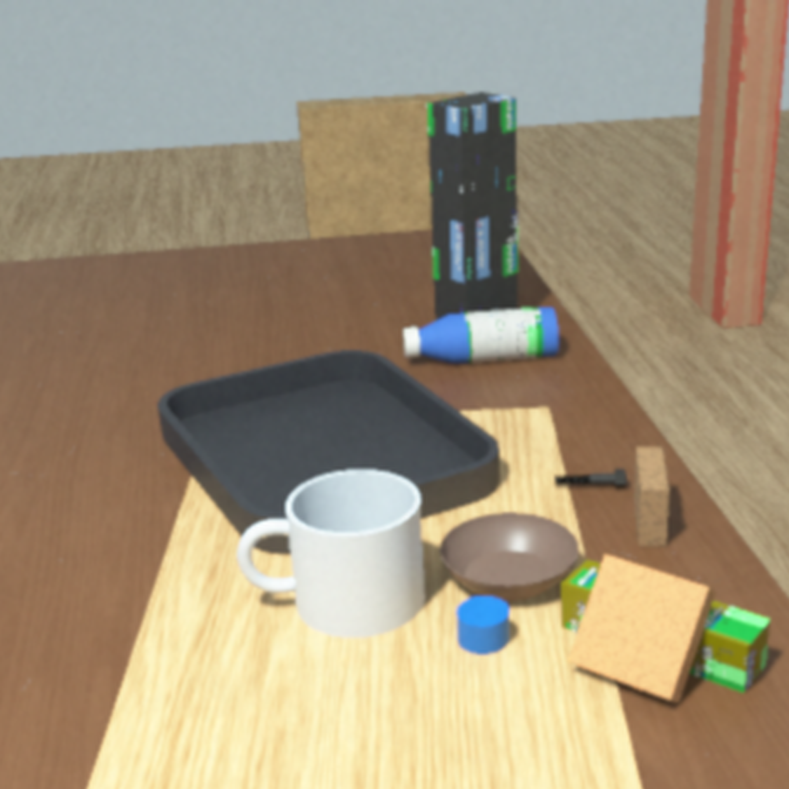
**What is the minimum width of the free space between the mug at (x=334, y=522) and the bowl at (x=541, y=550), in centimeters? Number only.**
1.4

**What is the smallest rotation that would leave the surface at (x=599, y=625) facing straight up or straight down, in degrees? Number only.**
50

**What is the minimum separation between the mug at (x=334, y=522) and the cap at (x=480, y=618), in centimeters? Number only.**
3.8

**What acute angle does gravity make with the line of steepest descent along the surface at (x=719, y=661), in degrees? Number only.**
0

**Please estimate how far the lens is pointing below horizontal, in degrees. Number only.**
24

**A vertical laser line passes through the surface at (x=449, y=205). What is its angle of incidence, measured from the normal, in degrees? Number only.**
90

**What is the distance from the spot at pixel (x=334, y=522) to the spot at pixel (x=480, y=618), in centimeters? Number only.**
14.6

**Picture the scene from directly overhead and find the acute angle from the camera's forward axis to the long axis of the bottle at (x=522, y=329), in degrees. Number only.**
86

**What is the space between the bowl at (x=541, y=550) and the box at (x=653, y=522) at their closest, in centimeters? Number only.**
5.8

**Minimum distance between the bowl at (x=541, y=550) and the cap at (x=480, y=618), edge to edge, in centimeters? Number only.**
1.0

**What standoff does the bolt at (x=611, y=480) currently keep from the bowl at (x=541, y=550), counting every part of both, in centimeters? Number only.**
9.0

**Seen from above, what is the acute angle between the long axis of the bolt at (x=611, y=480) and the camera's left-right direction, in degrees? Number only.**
4

